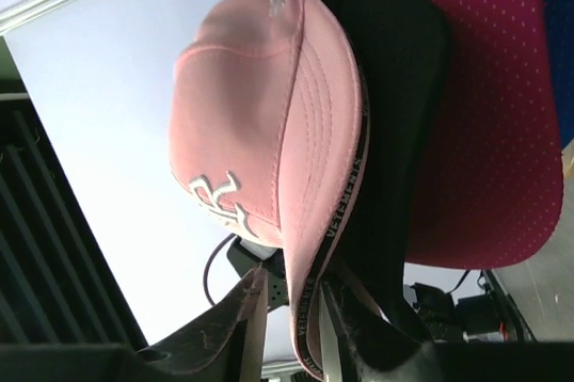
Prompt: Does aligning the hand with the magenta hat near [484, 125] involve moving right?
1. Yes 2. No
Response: 1.

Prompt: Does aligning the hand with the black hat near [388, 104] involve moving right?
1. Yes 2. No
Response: 1.

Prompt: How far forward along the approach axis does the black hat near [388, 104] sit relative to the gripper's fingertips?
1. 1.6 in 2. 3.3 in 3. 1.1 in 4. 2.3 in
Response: 1.

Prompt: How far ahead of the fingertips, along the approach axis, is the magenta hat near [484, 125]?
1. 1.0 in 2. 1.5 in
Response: 2.

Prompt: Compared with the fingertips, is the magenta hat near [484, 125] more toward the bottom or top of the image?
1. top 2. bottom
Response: 1.

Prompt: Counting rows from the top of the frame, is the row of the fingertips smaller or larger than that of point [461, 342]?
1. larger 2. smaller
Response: 2.

